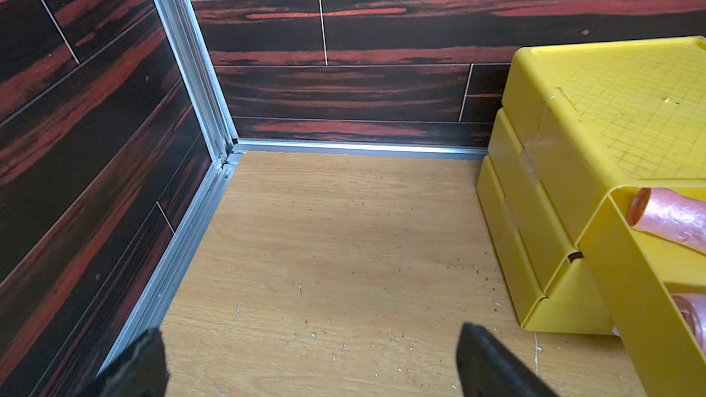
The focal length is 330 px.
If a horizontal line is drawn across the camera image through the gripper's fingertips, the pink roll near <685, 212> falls above it.
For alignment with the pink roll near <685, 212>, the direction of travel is right.
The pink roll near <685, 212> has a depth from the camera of 245 millimeters.
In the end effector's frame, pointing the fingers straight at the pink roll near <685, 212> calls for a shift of 277 millimeters right and 59 millimeters down.
